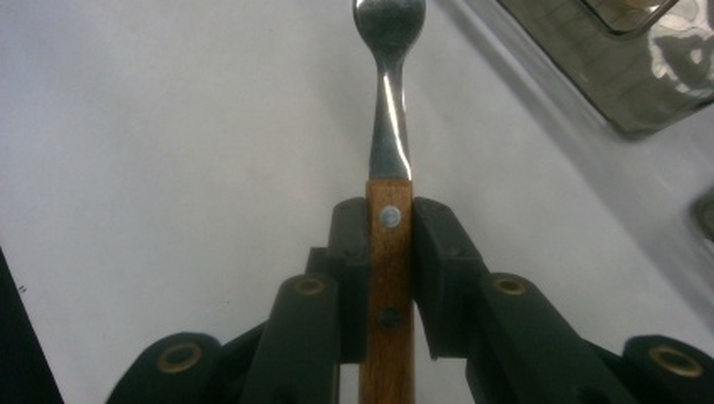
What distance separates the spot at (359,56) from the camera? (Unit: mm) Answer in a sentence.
By my estimate, the spot at (359,56) is 168 millimetres from the camera.
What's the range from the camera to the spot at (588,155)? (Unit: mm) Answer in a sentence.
The image puts the spot at (588,155) at a depth of 154 millimetres.
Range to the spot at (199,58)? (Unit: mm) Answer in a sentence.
By my estimate, the spot at (199,58) is 169 millimetres from the camera.
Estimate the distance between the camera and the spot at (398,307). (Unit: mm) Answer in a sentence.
Looking through the camera, the spot at (398,307) is about 85 millimetres away.
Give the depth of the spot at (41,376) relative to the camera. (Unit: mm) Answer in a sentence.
The camera's distance to the spot at (41,376) comes out to 140 millimetres.
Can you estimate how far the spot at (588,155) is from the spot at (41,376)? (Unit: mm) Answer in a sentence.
The estimated distance from the spot at (588,155) to the spot at (41,376) is 236 millimetres.
